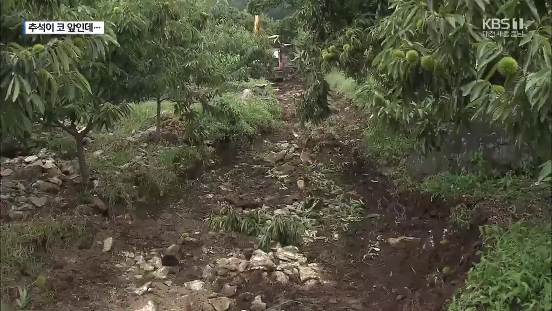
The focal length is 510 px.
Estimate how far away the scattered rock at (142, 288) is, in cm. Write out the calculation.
Opposite edges: (134, 293), (151, 282)
Real span ~ 12.5 cm
Apparent span = sqrt((151 - 134)**2 + (293 - 282)**2) = 20 px
Distance from the camera = focal length * real span / apparent span = 510 * 12.5 / 20 = 318.8 cm
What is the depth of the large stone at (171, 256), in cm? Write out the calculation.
Opposite edges: (172, 244), (172, 266)
Real span ~ 15.6 cm
Apparent span = 266 - 244 = 22 px
Distance from the camera = focal length * real span / apparent span = 510 * 15.6 / 22 = 361.6 cm
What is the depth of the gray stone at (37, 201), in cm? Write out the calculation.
Opposite edges: (28, 198), (47, 199)
Real span ~ 12.1 cm
Apparent span = sqrt((47 - 28)**2 + (199 - 198)**2) = 19 px
Distance from the camera = focal length * real span / apparent span = 510 * 12.1 / 19 = 324.8 cm
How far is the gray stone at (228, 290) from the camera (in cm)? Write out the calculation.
Opposite edges: (220, 290), (235, 293)
Real span ~ 9.6 cm
Apparent span = sqrt((235 - 220)**2 + (293 - 290)**2) = 15 px
Distance from the camera = focal length * real span / apparent span = 510 * 9.6 / 15 = 326.4 cm
